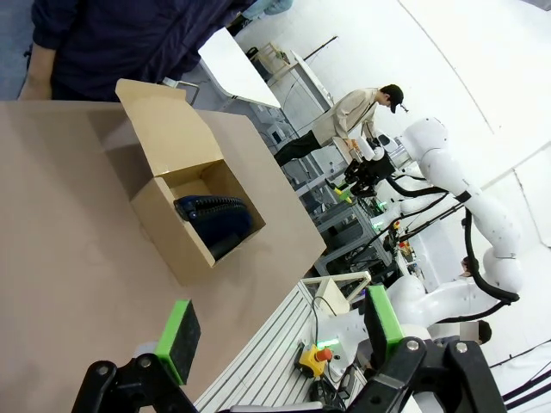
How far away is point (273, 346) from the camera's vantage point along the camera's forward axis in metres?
0.844

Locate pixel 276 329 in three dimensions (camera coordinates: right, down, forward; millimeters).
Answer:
(3, 356, 892)

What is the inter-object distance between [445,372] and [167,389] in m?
0.089

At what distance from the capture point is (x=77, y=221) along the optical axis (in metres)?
0.422

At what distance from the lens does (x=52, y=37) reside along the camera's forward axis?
17.28 inches

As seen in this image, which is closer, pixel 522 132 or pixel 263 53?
pixel 522 132

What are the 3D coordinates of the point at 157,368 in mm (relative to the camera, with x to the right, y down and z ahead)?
(-39, 52, 88)

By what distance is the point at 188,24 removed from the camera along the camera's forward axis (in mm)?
603

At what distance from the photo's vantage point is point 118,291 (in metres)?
0.429

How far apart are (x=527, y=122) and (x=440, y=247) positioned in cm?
246.8

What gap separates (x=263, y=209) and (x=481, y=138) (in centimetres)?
382.3

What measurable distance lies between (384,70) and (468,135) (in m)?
1.421

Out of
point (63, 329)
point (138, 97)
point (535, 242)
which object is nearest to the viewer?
point (63, 329)

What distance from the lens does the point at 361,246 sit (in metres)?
2.591

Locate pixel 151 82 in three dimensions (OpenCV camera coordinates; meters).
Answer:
(-0.319, -0.333, 0.716)

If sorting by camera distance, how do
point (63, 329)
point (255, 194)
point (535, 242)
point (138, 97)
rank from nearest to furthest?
point (63, 329)
point (138, 97)
point (255, 194)
point (535, 242)

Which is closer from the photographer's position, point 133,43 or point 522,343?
point 133,43

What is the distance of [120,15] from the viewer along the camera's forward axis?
1.549 feet

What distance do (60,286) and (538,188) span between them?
4807 millimetres

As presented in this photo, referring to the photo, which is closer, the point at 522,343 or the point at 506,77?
the point at 522,343

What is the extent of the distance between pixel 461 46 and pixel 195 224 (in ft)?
14.049

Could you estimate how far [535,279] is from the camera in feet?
9.178

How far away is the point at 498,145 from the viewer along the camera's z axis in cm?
331.9
